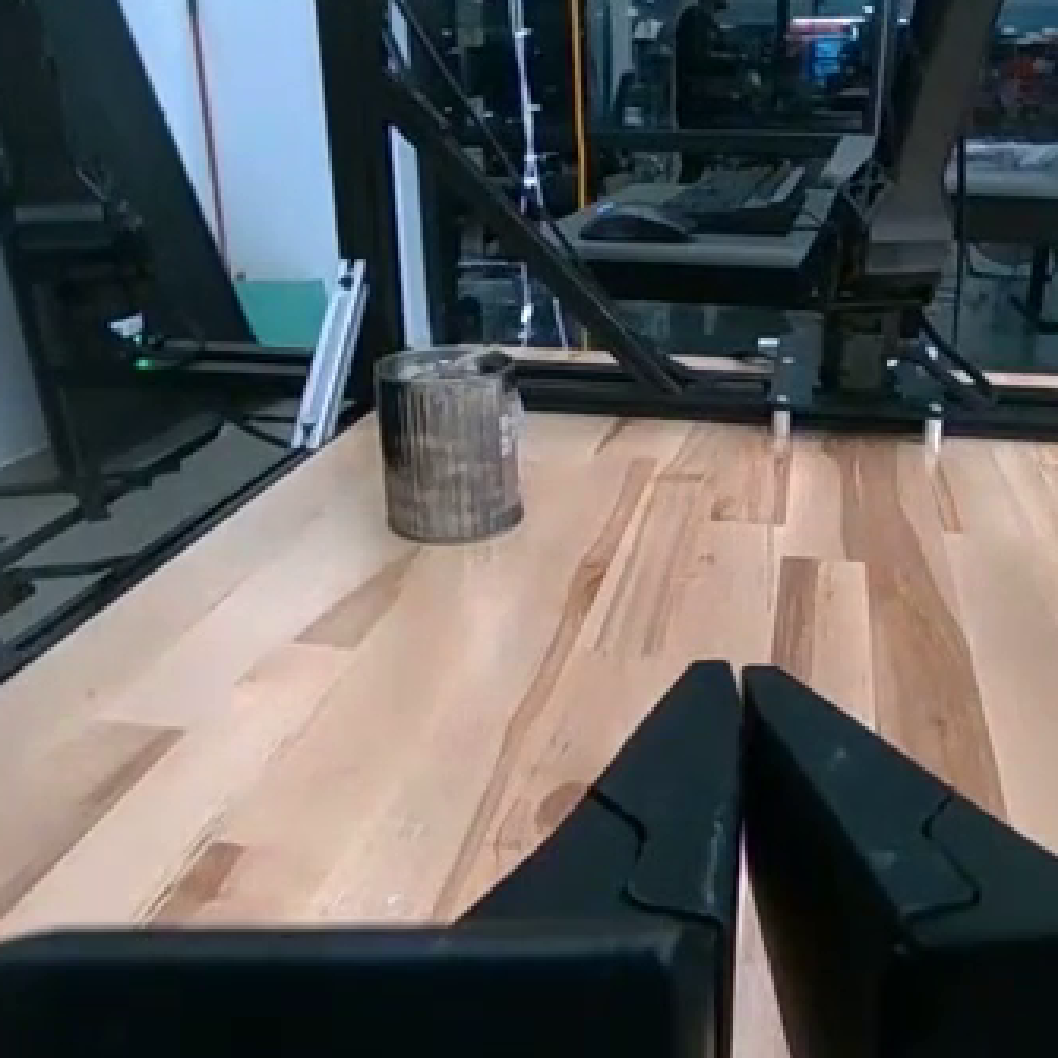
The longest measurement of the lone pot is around 11 centimetres.
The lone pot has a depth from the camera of 54 centimetres.
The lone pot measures 7 centimetres across.
